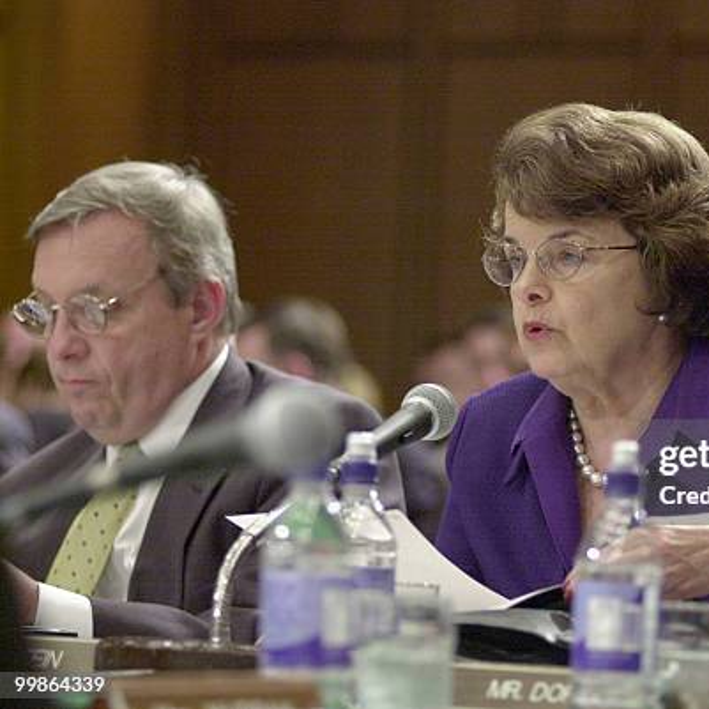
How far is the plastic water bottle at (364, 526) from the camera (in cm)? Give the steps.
Opposite edges: (357, 432), (380, 635)
Actual span ≈ 16.0 cm
Span in pixels = √((380 - 357)² + (635 - 432)²) = 204 px
Focal length ≈ 6790 px
Depth = focal length · actual span / span in pixels = 6790 · 16.0 / 204 = 532.5 cm
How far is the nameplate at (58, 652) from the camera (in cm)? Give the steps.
Opposite edges: (30, 654), (95, 657)
Actual span ≈ 5.1 cm
Span in pixels = √((95 - 30)² + (657 - 654)²) = 65 px
Depth = focal length · actual span / span in pixels = 6790 · 5.1 / 65 = 532.8 cm
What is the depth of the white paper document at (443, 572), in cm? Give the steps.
Opposite edges: (385, 511), (503, 608)
Actual span ≈ 12.3 cm
Span in pixels = √((503 - 385)² + (608 - 511)²) = 153 px
Depth = focal length · actual span / span in pixels = 6790 · 12.3 / 153 = 545.9 cm
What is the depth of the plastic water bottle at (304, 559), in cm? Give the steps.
Opposite edges: (308, 472), (303, 670)
Actual span ≈ 14.8 cm
Span in pixels = √((308 - 303)² + (670 - 472)²) = 198 px
Depth = focal length · actual span / span in pixels = 6790 · 14.8 / 198 = 507.5 cm
